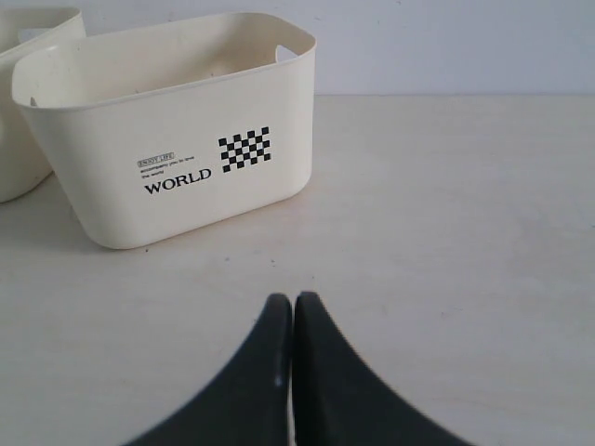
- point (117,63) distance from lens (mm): 470
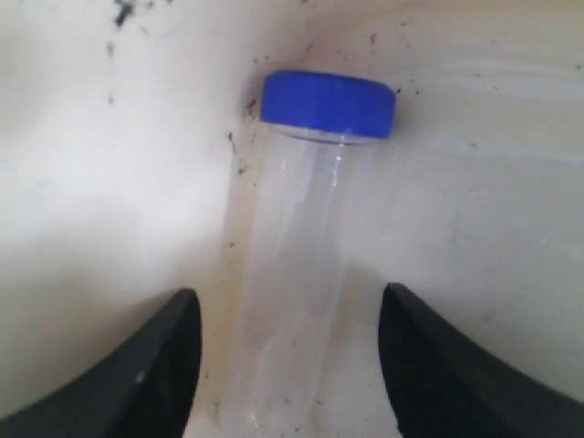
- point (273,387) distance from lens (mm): 125
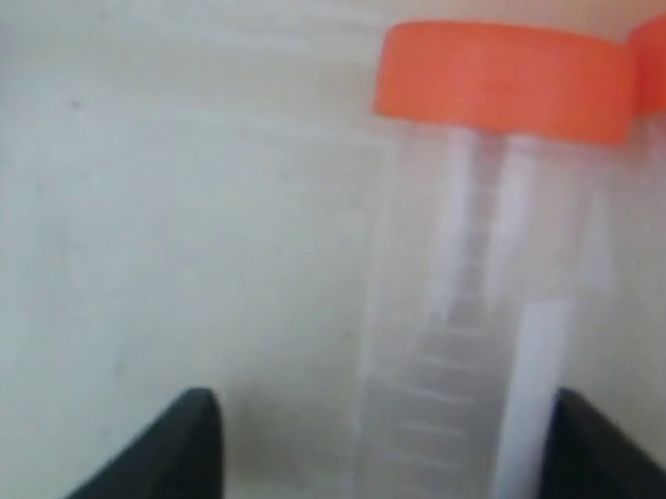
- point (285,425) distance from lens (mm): 129
